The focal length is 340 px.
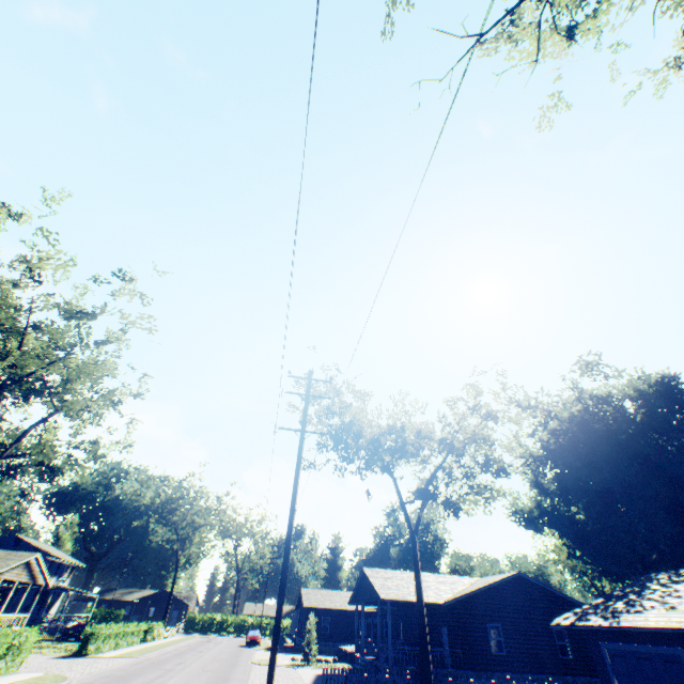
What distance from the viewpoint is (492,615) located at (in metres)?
24.2

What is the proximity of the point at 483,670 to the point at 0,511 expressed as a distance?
2733 inches

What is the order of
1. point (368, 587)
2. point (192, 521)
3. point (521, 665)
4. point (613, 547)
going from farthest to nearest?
point (192, 521), point (613, 547), point (368, 587), point (521, 665)

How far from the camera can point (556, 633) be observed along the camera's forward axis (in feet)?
89.7

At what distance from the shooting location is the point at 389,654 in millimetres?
21797

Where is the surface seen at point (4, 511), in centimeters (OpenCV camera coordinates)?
(-5281, 2653, 5356)

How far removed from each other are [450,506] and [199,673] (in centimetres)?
1978

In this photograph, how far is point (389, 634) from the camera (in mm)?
22422

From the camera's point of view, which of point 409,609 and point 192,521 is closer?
point 409,609

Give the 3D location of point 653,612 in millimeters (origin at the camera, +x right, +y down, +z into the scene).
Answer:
(10732, 9333, 11781)

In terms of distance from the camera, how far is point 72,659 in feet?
79.6

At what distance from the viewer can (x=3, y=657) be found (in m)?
17.5

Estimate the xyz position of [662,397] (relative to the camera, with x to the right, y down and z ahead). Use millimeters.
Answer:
(32144, 5527, 34344)

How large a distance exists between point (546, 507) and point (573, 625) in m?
30.9

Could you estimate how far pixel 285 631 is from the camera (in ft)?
223

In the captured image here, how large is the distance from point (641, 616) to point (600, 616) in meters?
1.89

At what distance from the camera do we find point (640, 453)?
3334 centimetres

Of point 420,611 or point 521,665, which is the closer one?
point 420,611

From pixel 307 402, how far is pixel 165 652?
35.2m

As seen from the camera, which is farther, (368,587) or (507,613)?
(368,587)

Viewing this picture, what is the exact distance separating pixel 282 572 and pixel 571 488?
109 feet

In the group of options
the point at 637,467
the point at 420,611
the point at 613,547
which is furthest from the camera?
the point at 637,467

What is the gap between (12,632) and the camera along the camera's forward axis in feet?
56.9
